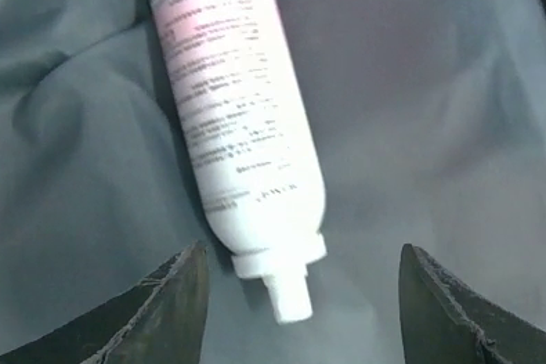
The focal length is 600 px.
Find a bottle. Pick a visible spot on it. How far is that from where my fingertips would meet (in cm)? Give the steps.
Where the fingertips would meet: pixel (302, 254), depth ≈ 14.9 cm
Bottle: pixel (227, 75), depth ≈ 19.9 cm
Forward = object depth − fingertip depth = 19.9 − 14.9 = 5.0 cm
Right of the fingertips ≈ -2.5 cm
Down from the fingertips ≈ -5.4 cm
Distance = √(forward² + right² + down²) = √(5.0² + (-2.5)² + (-5.4)²) = 7.8 cm
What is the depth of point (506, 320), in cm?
9.7
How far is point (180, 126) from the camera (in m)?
0.213
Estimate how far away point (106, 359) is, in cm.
7.8
